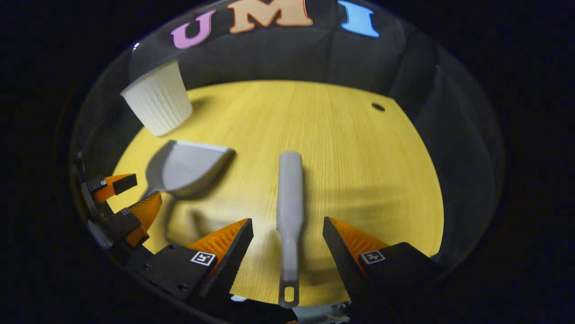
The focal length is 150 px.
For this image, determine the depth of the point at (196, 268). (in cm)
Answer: 5.4 centimetres
